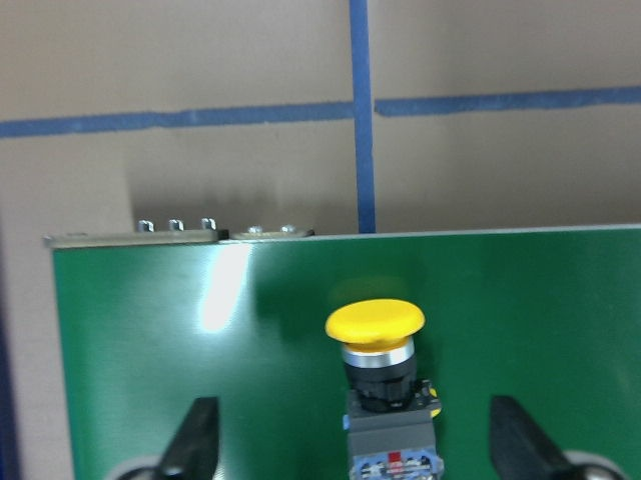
Q1. Distance, please: fingertips to the yellow button at column 379, row 324. Use metres. Reply in plain English.
A1. Straight-line range from the fingertips to the yellow button at column 379, row 324: 0.040 m.

